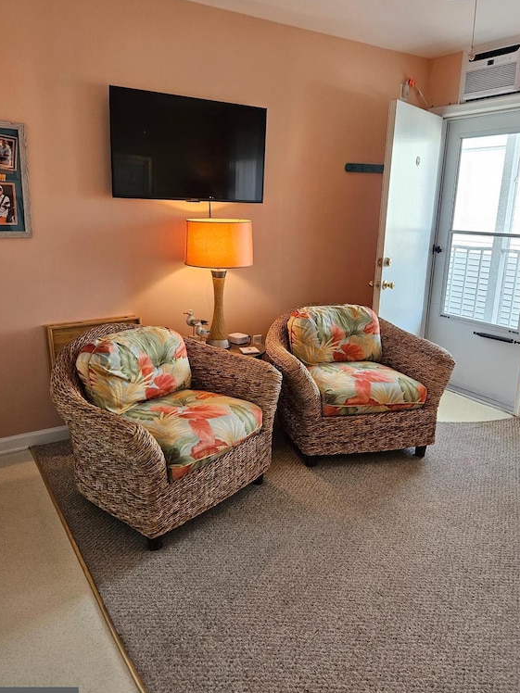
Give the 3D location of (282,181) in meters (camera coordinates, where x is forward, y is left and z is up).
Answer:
(3.30, -0.15, 1.11)

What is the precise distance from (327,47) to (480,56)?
107cm

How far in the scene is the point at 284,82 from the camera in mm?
3147

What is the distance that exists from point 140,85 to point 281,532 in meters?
2.40

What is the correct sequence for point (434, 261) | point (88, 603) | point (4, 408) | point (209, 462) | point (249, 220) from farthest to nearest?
point (434, 261), point (249, 220), point (4, 408), point (209, 462), point (88, 603)

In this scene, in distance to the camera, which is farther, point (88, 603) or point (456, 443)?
point (456, 443)

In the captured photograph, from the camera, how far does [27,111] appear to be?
95.0 inches

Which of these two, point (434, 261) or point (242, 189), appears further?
point (434, 261)

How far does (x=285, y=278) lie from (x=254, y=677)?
2477 mm

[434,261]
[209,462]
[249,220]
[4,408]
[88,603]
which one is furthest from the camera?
[434,261]

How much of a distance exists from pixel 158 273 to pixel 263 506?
1488mm

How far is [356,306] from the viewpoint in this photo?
127 inches

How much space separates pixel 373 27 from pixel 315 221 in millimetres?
1276

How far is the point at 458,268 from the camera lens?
12.6ft

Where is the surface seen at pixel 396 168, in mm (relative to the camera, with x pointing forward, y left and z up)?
(3214, -883, 1158)

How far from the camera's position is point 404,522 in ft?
7.49

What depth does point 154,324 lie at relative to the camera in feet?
10.0

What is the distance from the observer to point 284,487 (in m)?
2.53

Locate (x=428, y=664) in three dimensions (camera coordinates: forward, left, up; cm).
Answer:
(160, -53, -100)

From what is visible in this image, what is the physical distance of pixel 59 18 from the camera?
7.82ft

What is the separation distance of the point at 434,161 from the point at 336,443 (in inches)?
89.2

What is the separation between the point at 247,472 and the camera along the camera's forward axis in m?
2.39
